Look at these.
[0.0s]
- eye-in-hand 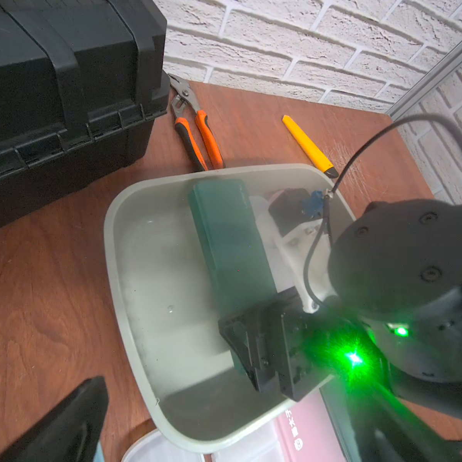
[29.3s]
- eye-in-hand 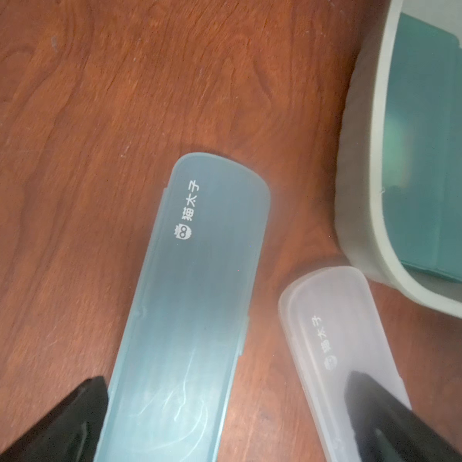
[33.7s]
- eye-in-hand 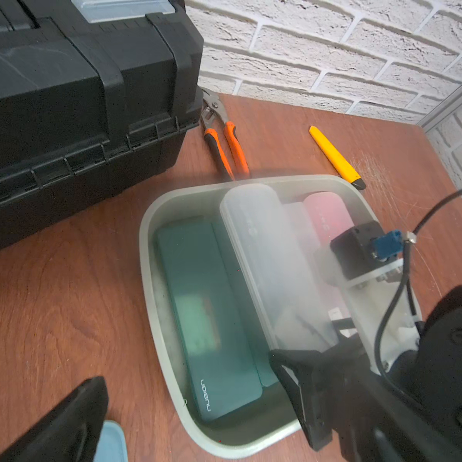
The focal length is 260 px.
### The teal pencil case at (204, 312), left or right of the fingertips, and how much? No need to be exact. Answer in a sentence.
To line the gripper up with the teal pencil case at (204, 312), it needs to move 0.03m left.

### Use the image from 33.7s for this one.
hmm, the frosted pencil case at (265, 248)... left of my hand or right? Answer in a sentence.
Relative to the gripper, the frosted pencil case at (265, 248) is on the right.

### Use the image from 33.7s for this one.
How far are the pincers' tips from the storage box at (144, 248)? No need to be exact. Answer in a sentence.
Measured from the fingertips, the storage box at (144, 248) is 0.19m away.

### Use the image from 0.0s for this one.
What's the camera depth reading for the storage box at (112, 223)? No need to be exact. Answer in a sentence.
The distance between the lens and the storage box at (112, 223) is 0.25m.

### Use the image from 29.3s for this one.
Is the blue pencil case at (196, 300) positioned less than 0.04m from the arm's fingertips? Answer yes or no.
no

